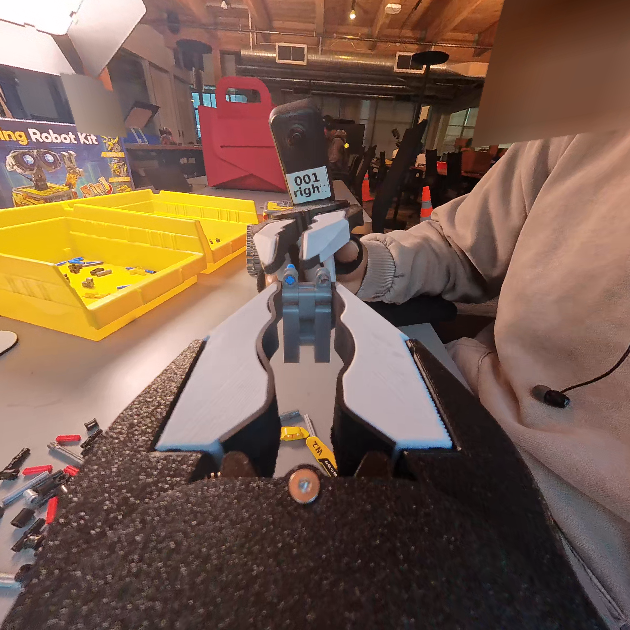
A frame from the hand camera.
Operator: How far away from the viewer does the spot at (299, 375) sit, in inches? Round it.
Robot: about 12 in
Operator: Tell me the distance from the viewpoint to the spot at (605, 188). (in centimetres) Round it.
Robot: about 20 cm
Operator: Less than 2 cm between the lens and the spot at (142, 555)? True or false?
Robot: false
